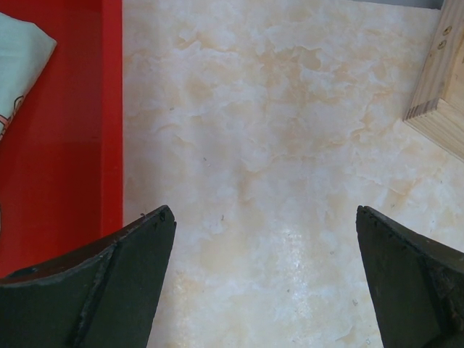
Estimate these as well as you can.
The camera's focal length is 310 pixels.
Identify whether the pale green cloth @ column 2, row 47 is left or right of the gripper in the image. Left.
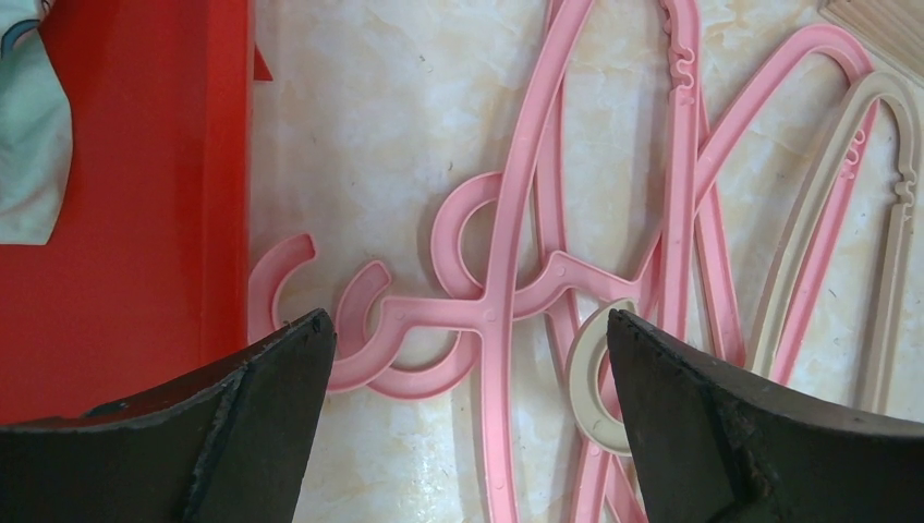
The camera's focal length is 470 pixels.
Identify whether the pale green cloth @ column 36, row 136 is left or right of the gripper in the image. Left.
